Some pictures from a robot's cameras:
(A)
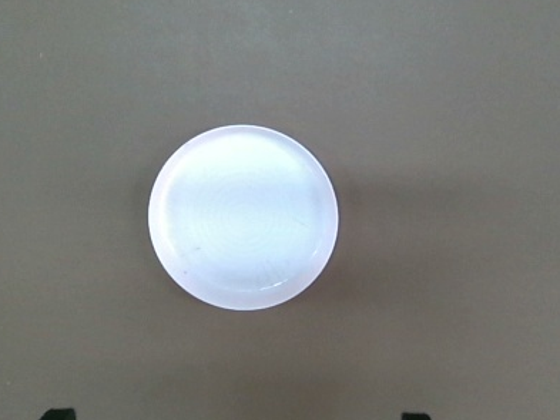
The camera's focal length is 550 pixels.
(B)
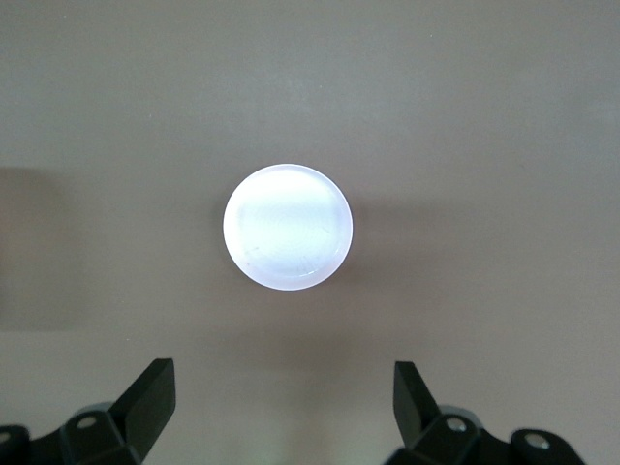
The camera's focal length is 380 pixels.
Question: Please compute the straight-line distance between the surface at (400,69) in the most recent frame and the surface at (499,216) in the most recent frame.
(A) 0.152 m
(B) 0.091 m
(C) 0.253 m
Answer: (C) 0.253 m

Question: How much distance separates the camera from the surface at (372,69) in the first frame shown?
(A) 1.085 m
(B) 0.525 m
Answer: (B) 0.525 m

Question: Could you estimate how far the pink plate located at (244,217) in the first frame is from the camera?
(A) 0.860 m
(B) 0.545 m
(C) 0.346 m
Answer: (B) 0.545 m

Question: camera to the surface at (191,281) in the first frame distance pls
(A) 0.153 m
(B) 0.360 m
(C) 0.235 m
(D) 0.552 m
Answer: (D) 0.552 m

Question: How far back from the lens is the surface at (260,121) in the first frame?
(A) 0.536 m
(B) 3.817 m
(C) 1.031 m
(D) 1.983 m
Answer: (A) 0.536 m

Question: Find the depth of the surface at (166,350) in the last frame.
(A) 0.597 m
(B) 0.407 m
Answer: (A) 0.597 m

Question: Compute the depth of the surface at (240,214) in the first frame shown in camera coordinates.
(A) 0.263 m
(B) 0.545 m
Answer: (B) 0.545 m

